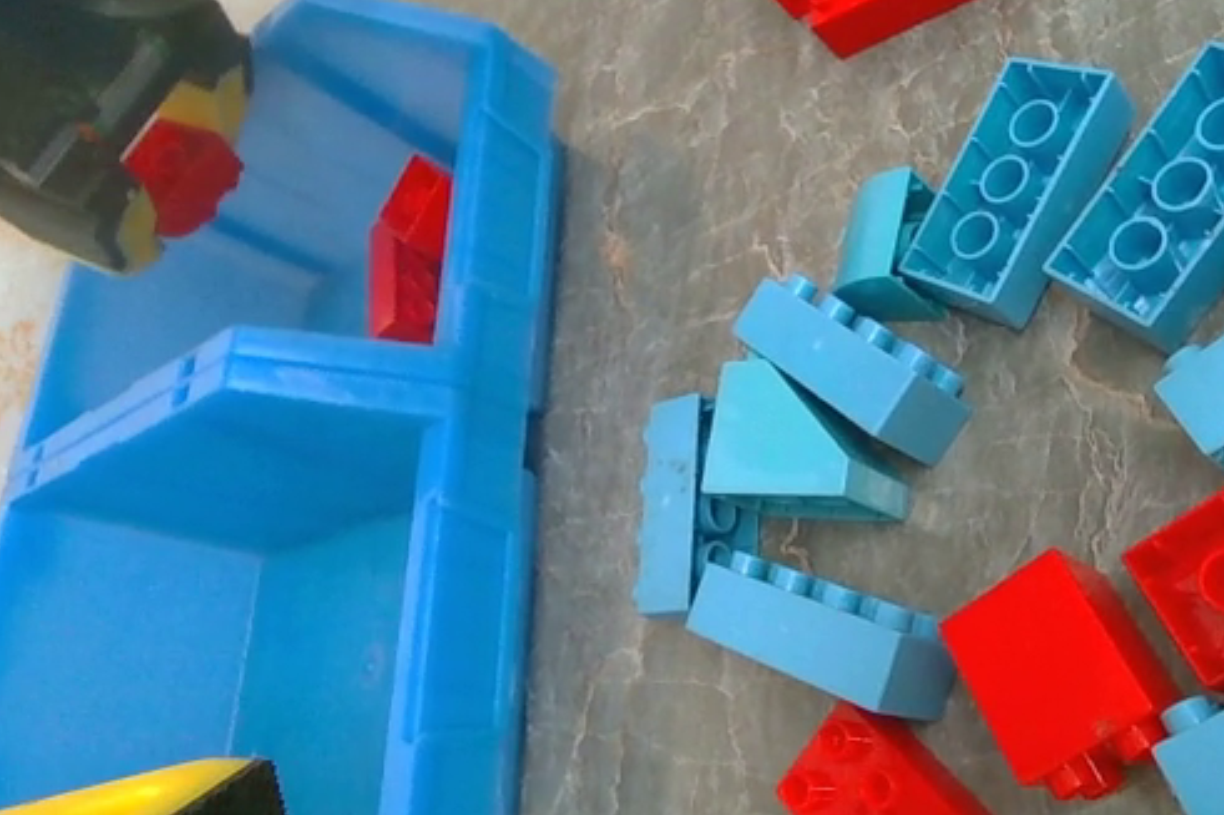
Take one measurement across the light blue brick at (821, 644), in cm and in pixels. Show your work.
True size ~ 2.5 cm
Edges: (809, 684), (841, 587)
Size in pixels = sqrt((841 - 809)**2 + (684 - 587)**2) = 102 px
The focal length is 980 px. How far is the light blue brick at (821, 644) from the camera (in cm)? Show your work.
Depth = focal length * true size / size in pixels = 980 * 2.5 / 102 = 24.0 cm
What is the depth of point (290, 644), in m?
0.445
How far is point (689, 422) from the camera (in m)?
0.284
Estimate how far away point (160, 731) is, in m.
0.429
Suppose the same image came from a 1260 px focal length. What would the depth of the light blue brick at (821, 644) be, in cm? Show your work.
Depth = focal length * true size / size in pixels = 1260 * 2.5 / 102 = 30.9 cm
